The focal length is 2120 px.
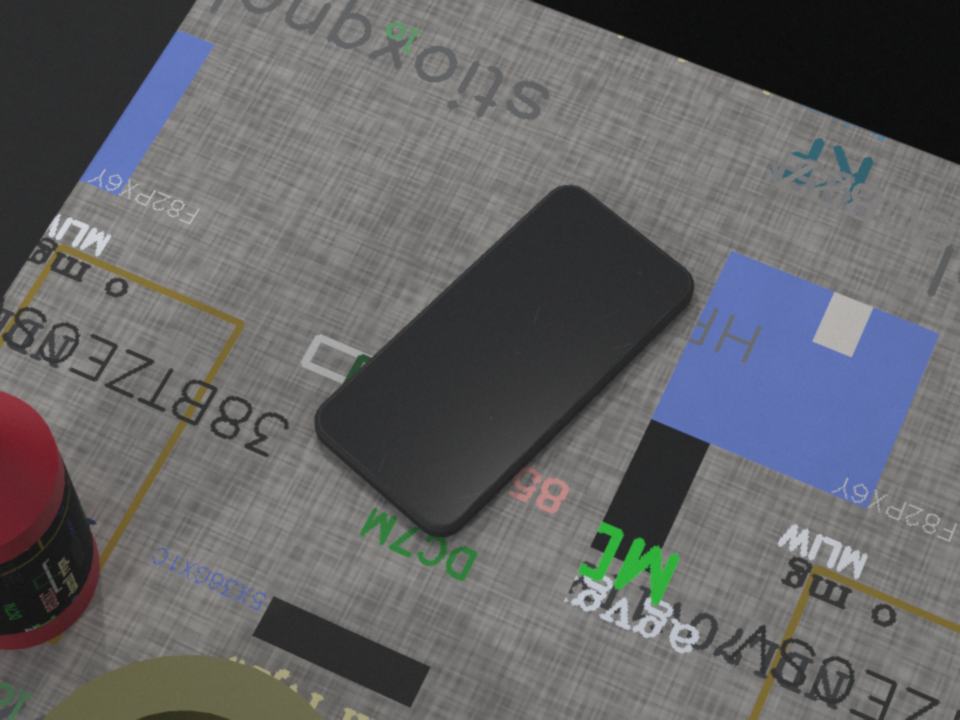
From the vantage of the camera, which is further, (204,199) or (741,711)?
(204,199)

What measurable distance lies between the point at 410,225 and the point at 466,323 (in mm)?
51

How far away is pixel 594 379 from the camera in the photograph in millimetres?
760

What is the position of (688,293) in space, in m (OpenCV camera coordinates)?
(0.076, -0.024, 0.777)

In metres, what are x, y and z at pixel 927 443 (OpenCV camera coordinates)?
(0.160, 0.030, 0.759)

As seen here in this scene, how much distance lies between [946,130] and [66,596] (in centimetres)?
69.4

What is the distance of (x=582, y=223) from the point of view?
790 millimetres

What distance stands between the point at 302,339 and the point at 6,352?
108 mm

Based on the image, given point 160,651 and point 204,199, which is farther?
point 204,199

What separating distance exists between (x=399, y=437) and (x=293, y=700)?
12.0 cm

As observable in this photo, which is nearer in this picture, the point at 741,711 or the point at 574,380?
the point at 741,711

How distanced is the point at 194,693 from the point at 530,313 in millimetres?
195

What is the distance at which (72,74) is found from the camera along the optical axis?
73.64 inches

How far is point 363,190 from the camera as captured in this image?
0.81m

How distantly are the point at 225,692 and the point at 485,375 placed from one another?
0.525 feet

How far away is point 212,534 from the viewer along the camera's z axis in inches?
29.16

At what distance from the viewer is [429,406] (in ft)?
2.48

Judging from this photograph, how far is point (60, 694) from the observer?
2.342 feet

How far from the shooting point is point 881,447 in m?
0.76

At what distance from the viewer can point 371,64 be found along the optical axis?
0.83 meters

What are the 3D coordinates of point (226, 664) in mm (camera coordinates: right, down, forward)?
(-80, 96, 669)
